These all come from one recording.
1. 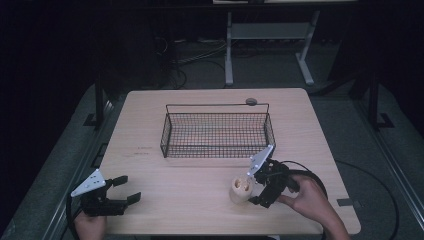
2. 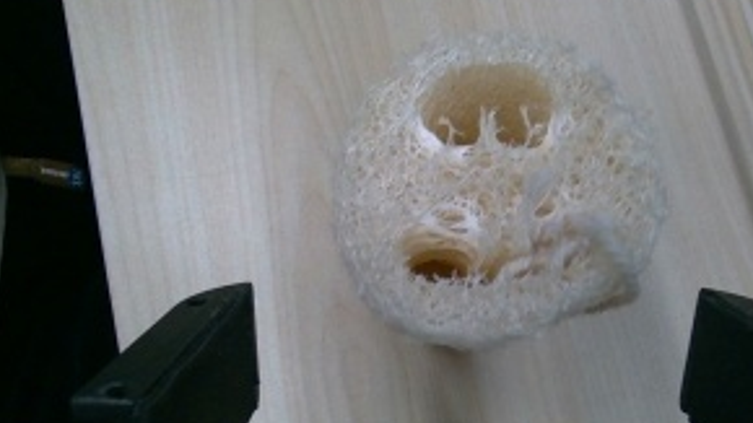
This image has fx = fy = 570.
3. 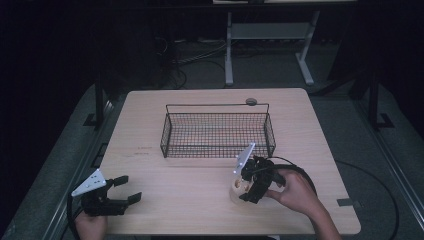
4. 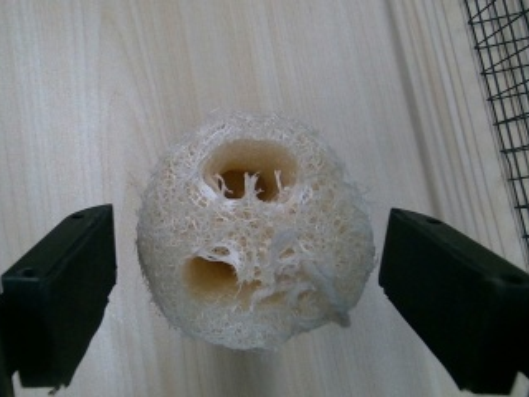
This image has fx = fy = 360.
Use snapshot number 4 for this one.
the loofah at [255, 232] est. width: 6 centimetres
